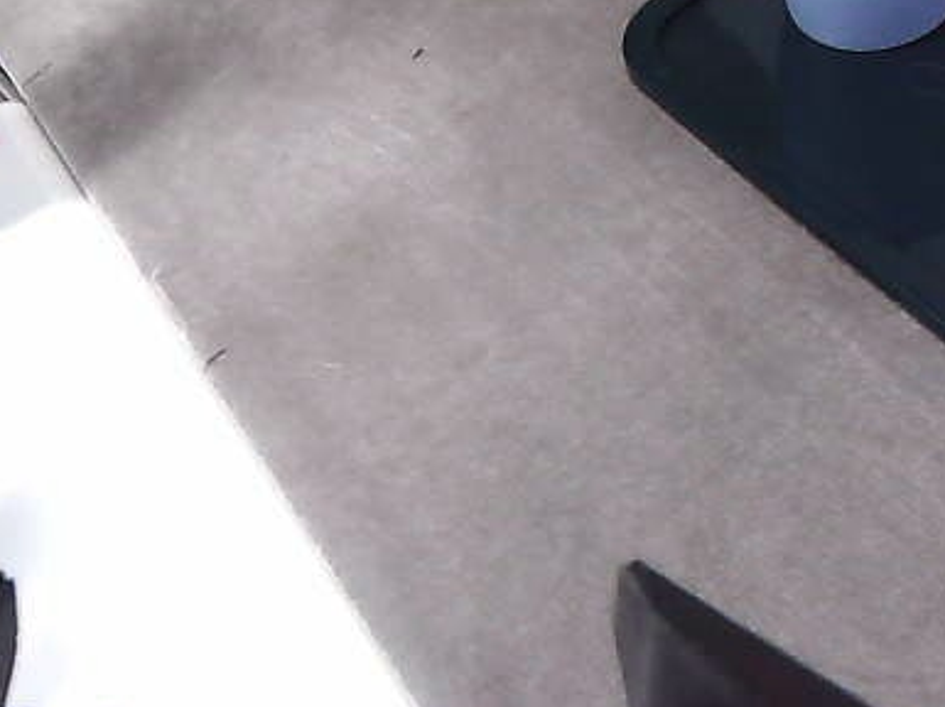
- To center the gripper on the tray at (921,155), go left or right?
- I'd say right.
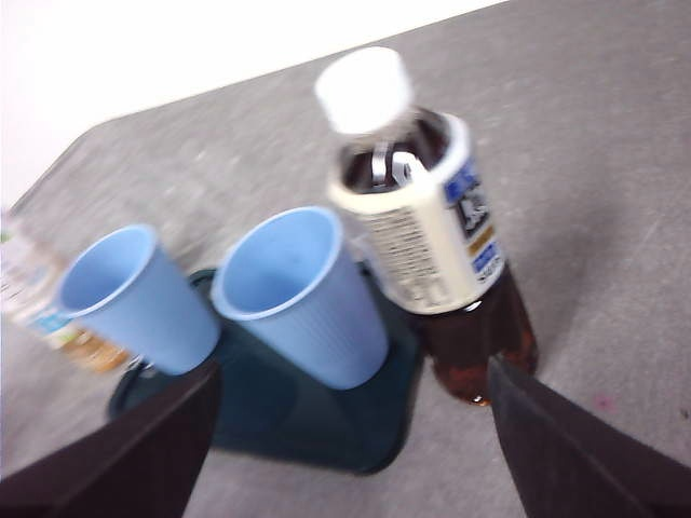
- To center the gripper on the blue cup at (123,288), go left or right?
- I'd say left.
